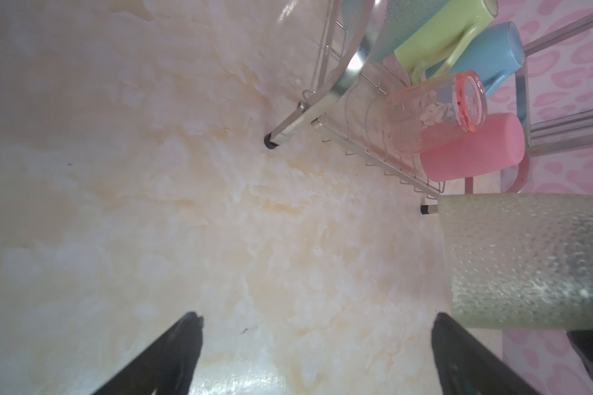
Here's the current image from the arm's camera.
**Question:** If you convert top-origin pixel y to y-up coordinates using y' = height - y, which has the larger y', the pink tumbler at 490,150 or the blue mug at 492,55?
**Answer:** the blue mug

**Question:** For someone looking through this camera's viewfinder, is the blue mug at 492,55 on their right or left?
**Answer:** right

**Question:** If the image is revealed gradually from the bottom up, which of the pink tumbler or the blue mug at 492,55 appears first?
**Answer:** the pink tumbler

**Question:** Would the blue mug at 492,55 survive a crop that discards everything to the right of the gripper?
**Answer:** no

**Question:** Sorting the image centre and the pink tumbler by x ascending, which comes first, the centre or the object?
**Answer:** the centre

